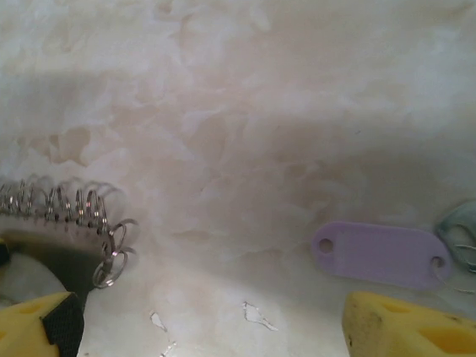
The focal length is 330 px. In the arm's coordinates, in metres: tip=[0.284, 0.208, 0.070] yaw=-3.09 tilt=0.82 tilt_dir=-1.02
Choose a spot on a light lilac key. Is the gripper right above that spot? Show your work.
Light lilac key: pixel (387, 255)
Where the gripper would land: (274, 293)
Error right in the picture ≈ 0.046 m
Error up in the picture ≈ 0.015 m
Picture right, in the arm's axes = (cos(yaw), sin(yaw)) = (cos(-3.09), sin(-3.09)) = (-0.999, -0.052)
Picture up, in the arm's axes = (-sin(yaw), cos(yaw)) = (0.052, -0.999)
Move = error right · picture right + error up · picture up = 0.046 · (-0.999, -0.052) + 0.015 · (0.052, -0.999) = (-0.045, -0.017) m
New position = tip + move = (0.284, 0.208) + (-0.045, -0.017) = (0.239, 0.191) m
Distance to move = √((-0.045)² + (-0.017)²) = 0.048 m
Lined up (within 0.02 m)? 0.048 ≥ 0.02, so no
